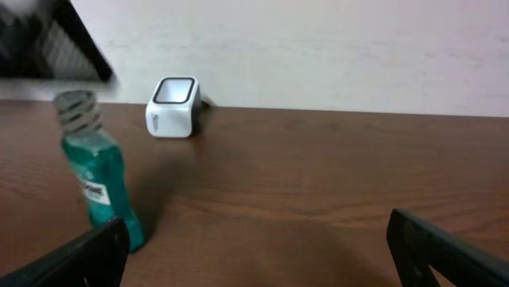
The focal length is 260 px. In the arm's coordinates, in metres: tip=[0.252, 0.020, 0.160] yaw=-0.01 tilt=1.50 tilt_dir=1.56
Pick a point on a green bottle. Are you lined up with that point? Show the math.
Green bottle: at (100, 187)
Spot straight below the gripper: below the picture
Gap right in the picture ≈ -0.143 m
Gap up in the picture ≈ 0.121 m
Picture right, in the arm's axes = (cos(yaw), sin(yaw)) = (cos(-0.01), sin(-0.01)) = (1.000, -0.010)
Picture up, in the arm's axes = (-sin(yaw), cos(yaw)) = (0.010, 1.000)
Move = gap right · picture right + gap up · picture up = -0.143 · (1.000, -0.010) + 0.121 · (0.010, 1.000) = (-0.142, 0.122) m
New position = tip + move = (0.252, 0.020) + (-0.142, 0.122) = (0.110, 0.142) m
Length of the move = √((-0.142)² + 0.122²) = 0.187 m
Lined up (within 0.02 m)? 0.187 ≥ 0.02, so no
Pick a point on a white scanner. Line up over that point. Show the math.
White scanner: at (172, 108)
Spot straight below the gripper: below the picture
Gap right in the picture ≈ -0.151 m
Gap up in the picture ≈ 0.377 m
Picture right, in the arm's axes = (cos(yaw), sin(yaw)) = (cos(-0.01), sin(-0.01)) = (1.000, -0.010)
Picture up, in the arm's axes = (-sin(yaw), cos(yaw)) = (0.010, 1.000)
Move = gap right · picture right + gap up · picture up = -0.151 · (1.000, -0.010) + 0.377 · (0.010, 1.000) = (-0.147, 0.379) m
New position = tip + move = (0.252, 0.020) + (-0.147, 0.379) = (0.105, 0.399) m
Length of the move = √((-0.147)² + 0.379²) = 0.407 m
Lined up already (within 0.02 m)? 0.407 ≥ 0.02, so no
